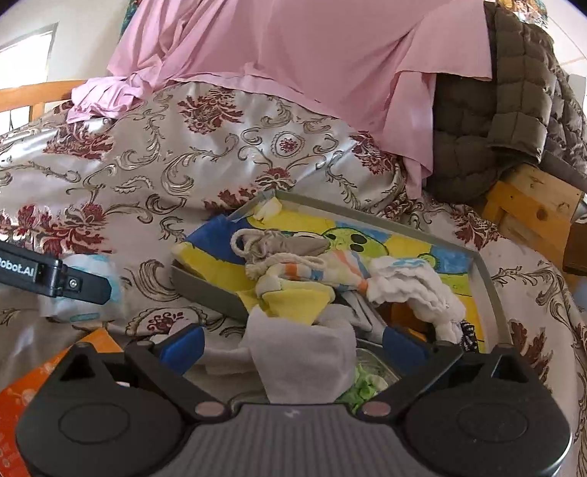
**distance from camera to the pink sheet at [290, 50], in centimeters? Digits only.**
77.5

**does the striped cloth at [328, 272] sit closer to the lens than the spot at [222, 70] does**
yes

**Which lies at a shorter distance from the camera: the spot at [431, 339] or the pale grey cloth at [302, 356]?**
pale grey cloth at [302, 356]

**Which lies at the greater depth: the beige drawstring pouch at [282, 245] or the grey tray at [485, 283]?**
grey tray

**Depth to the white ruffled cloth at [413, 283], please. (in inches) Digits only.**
8.9

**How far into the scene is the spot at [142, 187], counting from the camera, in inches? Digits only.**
15.3

